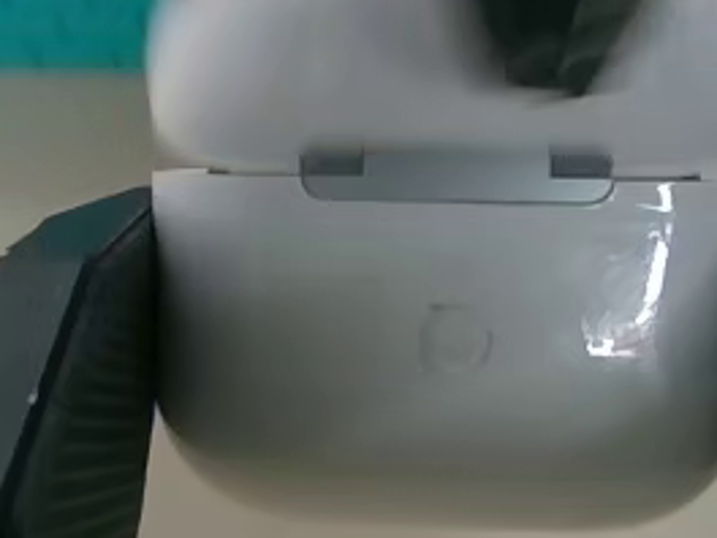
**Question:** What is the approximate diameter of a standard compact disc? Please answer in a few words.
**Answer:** About 12 centimetres

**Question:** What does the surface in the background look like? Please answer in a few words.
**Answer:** Plain beige, with a teal area beyond

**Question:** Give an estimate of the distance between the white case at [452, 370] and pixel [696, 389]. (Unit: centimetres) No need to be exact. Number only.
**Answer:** 2

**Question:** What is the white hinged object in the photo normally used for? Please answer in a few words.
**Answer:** Storing and charging wireless earbuds

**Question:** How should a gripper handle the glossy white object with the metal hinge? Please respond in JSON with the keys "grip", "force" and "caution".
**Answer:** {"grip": "hold the lower body by its opposite sides", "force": "gentle but firm", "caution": "the glossy surface may slip, and the hinge should not be strained"}

